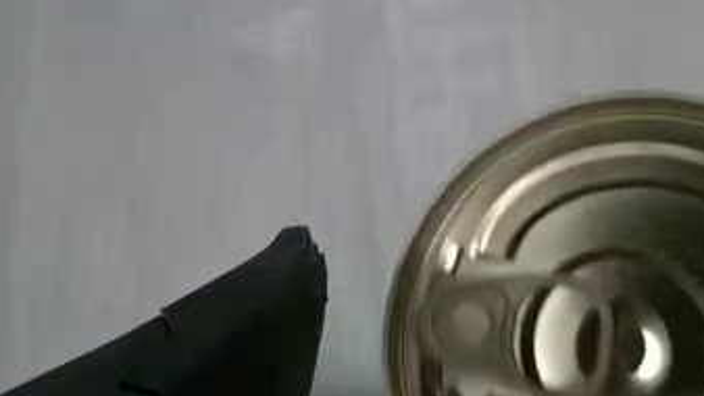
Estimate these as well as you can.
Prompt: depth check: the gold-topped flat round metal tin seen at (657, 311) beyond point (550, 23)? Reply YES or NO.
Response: NO

